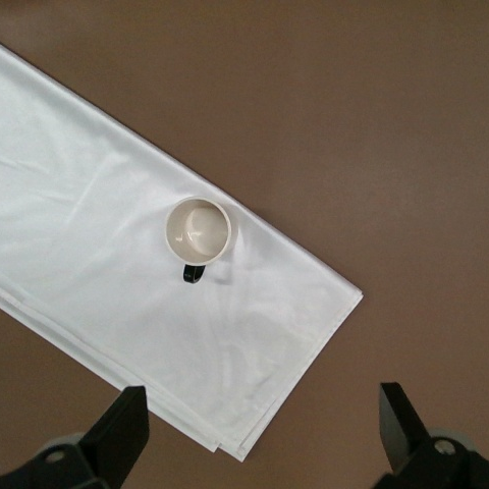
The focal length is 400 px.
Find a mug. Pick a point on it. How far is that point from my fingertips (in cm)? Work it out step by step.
Where the fingertips would meet: at (264, 389), depth ≈ 16.4 cm
Mug: at (199, 224), depth ≈ 61.8 cm
Ahead = object depth - fingertip depth = 61.8 - 16.4 = 45.4 cm
Right of the fingertips ≈ -13.2 cm
Down from the fingertips ≈ -9.3 cm
Straight-line distance = √(ahead² + right² + down²) = √(45.4² + (-13.2)² + (-9.3)²) = 48.2 cm
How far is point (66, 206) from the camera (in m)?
0.626
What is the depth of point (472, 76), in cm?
59.5
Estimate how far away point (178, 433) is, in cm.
63.4
